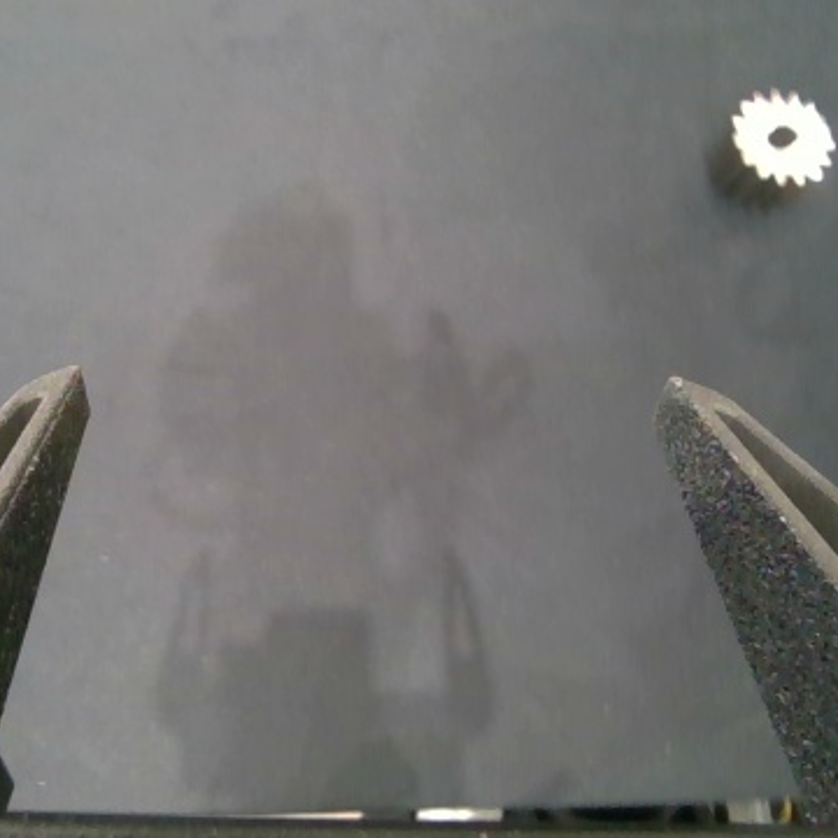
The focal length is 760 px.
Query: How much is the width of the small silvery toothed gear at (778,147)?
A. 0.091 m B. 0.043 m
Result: B.
